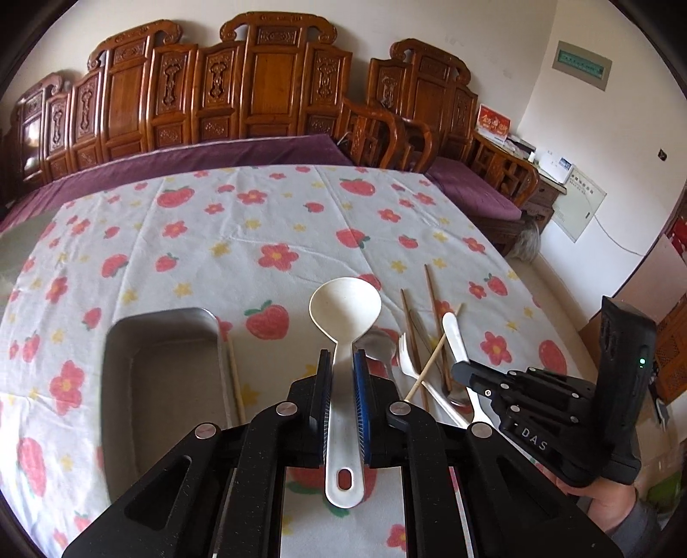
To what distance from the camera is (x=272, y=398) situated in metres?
0.230

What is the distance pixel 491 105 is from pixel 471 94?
0.244 metres

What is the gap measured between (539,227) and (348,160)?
4.560ft

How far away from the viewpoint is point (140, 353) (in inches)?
8.54

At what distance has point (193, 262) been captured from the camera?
1.043 feet

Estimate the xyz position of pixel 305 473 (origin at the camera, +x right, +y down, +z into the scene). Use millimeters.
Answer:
(-33, 158, 189)

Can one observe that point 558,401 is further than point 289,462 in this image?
Yes

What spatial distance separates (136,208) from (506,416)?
23.75 inches

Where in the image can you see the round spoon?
[345, 309]

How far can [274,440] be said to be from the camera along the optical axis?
0.213 feet

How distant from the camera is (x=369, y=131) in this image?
0.797 metres

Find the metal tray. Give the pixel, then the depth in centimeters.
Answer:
(125,386), 18.4 centimeters

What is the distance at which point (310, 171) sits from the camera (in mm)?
555

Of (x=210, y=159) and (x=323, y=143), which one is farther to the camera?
(x=323, y=143)

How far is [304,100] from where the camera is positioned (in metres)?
0.940

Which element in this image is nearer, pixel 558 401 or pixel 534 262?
pixel 558 401

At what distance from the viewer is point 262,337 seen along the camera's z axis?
0.272m

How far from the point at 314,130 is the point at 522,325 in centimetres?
113.8

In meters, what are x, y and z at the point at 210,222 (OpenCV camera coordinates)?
(-0.215, -0.114, 0.380)
